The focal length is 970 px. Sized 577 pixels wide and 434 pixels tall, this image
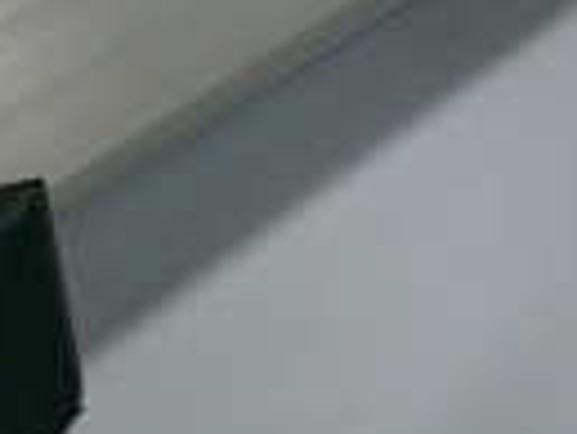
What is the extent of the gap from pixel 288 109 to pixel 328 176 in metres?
0.031

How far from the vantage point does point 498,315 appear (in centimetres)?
24.4

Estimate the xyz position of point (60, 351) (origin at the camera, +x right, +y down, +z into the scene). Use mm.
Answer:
(-21, 13, 96)

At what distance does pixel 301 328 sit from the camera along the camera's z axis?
0.814 ft

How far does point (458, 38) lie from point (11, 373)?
0.252m

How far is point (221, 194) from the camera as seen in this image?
0.281 m

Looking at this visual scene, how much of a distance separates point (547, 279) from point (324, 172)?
7.2 centimetres

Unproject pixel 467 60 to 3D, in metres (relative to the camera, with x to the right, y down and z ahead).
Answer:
(0.058, -0.050, 0.309)

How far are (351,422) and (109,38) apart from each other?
0.473 feet

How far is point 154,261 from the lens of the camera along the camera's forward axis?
268mm

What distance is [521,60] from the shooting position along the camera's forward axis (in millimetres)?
307

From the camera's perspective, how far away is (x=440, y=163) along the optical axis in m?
0.281

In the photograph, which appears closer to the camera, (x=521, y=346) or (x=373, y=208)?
(x=521, y=346)

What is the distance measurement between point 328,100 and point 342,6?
31mm

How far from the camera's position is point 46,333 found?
9.4 centimetres

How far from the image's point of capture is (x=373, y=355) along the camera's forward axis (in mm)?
241

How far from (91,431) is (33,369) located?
0.493 ft

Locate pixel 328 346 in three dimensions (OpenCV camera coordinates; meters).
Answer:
(0.011, 0.032, 0.244)

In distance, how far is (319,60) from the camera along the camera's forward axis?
1.030ft
